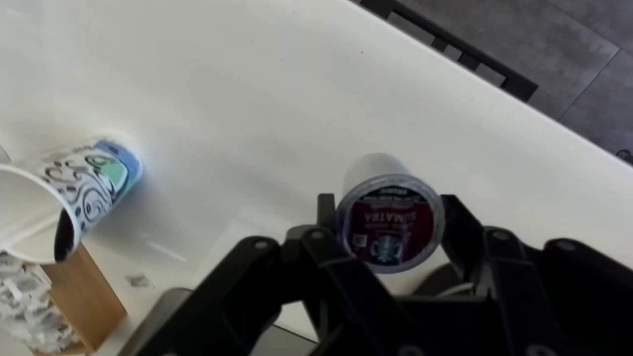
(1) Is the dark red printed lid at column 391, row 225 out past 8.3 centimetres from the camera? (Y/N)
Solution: Y
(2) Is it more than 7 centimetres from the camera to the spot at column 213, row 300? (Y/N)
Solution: Y
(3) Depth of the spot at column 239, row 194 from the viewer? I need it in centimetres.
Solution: about 38.2 centimetres
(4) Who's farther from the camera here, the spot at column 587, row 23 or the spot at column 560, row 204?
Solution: the spot at column 587, row 23
